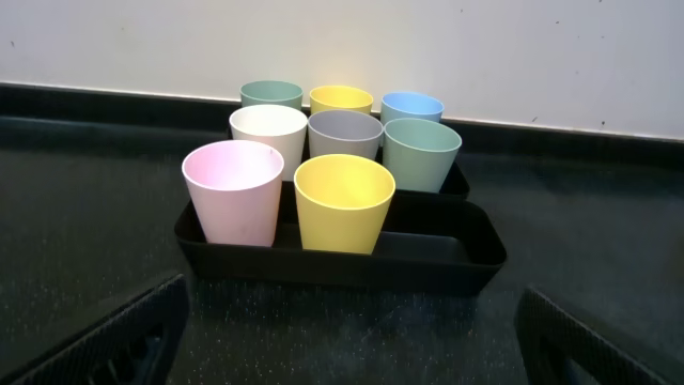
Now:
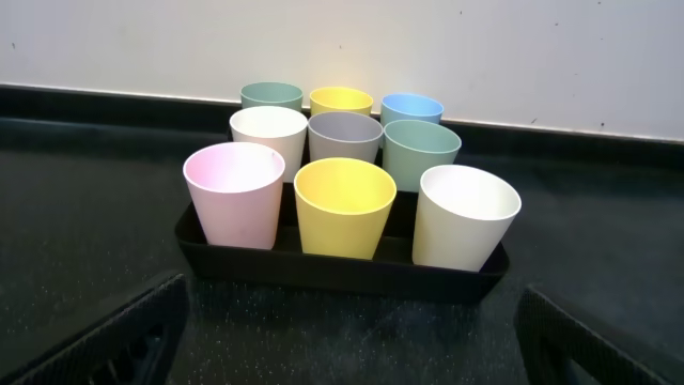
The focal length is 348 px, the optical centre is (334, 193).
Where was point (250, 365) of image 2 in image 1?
[250, 363]
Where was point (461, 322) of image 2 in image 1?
[461, 321]
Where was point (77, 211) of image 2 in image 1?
[76, 209]
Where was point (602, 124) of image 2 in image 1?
[602, 123]
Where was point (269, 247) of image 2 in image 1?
[269, 244]
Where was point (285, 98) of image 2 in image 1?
[285, 97]
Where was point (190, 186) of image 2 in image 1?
[189, 184]
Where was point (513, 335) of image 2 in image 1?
[513, 333]
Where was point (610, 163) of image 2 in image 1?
[611, 161]
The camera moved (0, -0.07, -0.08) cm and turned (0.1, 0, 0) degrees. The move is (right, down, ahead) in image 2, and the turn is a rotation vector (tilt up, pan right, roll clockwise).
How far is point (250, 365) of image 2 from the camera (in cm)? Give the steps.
Same point in image 1: (250, 363)
Lens distortion: small
With the camera's turn undone = (250, 363) rotated by (-0.1, 0, 0) degrees = (250, 364)
Shift in y = 364 - 365 = -1 px, too small to triangulate
Depth by eye ≈ 22.8 cm
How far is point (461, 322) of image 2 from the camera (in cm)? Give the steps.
Same point in image 1: (461, 321)
Lens distortion: small
With the camera's turn undone = (461, 321) rotated by (-0.1, 0, 0) degrees = (461, 322)
Shift in x = 461 - 461 = 0 px, too small to triangulate
Depth by eye ≈ 26.9 cm
